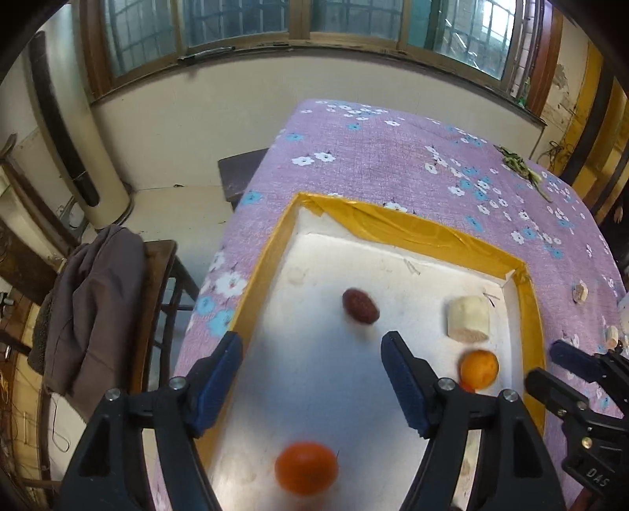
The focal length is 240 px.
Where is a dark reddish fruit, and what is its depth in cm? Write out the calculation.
Location: (359, 306)
Endpoints: (346, 290), (372, 322)
Span in the image = √((372 - 346)² + (322 - 290)²) = 41 px
True span ≈ 2.9 cm
Distance from the camera = focal length · true span / span in the image = 240 · 2.9 / 41 = 17.0 cm
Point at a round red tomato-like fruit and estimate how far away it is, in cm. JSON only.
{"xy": [306, 469], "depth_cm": 9.2}
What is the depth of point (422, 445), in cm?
12.0
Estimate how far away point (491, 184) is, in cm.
30.3
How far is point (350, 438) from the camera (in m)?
0.124
